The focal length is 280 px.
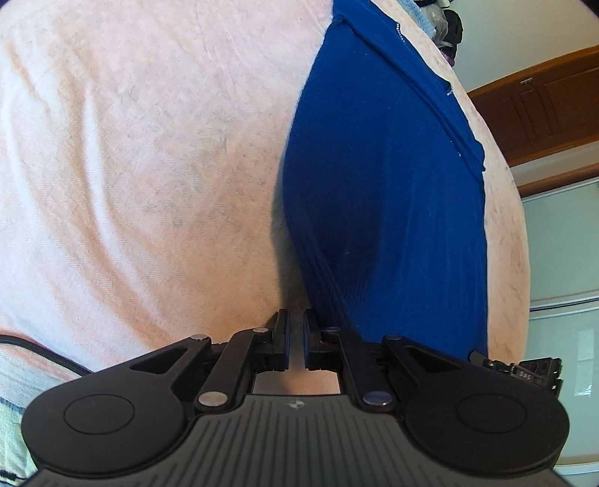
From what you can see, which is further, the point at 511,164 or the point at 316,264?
the point at 511,164

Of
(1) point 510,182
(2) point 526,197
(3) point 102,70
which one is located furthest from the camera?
(2) point 526,197

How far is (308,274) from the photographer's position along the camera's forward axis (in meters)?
0.167

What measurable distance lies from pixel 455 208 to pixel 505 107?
2.517 meters

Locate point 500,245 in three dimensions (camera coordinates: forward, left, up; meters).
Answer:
(0.495, -0.446, 0.007)

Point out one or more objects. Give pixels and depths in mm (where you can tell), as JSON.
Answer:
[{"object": "wooden door", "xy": [543, 105]}, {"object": "pale pink bedsheet", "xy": [149, 157], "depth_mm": 126}, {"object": "blue knitted sweater", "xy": [386, 195], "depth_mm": 231}]

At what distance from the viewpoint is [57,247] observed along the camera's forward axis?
0.292 ft

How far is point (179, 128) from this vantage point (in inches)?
5.42

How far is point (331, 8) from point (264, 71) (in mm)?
205

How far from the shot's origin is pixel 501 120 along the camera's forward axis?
1.872m

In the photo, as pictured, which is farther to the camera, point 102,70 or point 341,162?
point 341,162

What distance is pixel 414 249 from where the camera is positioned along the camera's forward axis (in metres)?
0.245

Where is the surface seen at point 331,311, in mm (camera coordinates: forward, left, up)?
(158, -20, -36)

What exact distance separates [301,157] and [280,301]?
96 millimetres

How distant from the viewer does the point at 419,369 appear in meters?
0.069

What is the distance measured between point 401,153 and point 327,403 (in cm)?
26.2

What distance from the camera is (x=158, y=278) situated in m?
0.123

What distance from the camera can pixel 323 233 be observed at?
0.183 m
